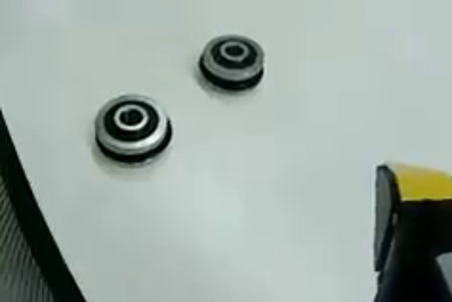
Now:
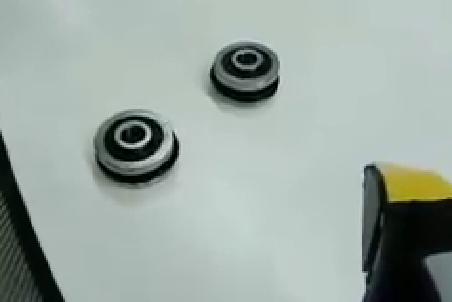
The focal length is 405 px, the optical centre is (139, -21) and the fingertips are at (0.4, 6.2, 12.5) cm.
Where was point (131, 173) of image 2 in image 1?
[128, 153]
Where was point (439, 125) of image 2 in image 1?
[416, 122]
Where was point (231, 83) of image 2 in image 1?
[219, 72]
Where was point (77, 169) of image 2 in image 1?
[77, 146]
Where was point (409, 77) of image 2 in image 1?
[386, 76]
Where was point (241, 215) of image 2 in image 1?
[229, 194]
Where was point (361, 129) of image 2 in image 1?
[346, 125]
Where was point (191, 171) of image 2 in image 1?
[183, 154]
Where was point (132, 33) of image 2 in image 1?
[124, 22]
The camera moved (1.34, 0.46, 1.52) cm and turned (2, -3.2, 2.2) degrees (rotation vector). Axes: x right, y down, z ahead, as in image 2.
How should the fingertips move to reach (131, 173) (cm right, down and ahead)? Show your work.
Same point in image 1: (128, 153)
Lens distortion: noticeable, but triangulation still works here
Without the rotation = (128, 153) rotated by (-2, 3.2, -2.2) degrees = (158, 170)
Shift in x = 158 - 131 = 27 px
Pixels from centre = 158 - 139 = 19 px
Depth = (focal length · move right - pixels from centre · move ahead) / shift = (405 · 1.34 - 19 · 1.52) / 27 = (542.7 - 28.88) / 27 = 513.82 / 27 = 19.0 cm
Right of the camera ≈ -0.4 cm
Down from the camera ≈ 9.9 cm
Offset = (right, down, depth) - fingertips = (-0.4, 9.9, 19.0) - (0.4, 6.2, 12.5) = (-0.8, 3.7, 6.5) cm
Between the fingers? no
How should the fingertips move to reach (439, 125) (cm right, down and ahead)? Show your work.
Same point in image 1: (416, 122)
Lens distortion: too large to triangulate
Depth ≈ 18.6 cm
Right of the camera ≈ 18.4 cm
Down from the camera ≈ 8.9 cm
Offset = (right, down, depth) - fingertips = (18.4, 8.9, 18.6) - (0.4, 6.2, 12.5) = (18.0, 2.7, 6.1) cm
Between the fingers? no
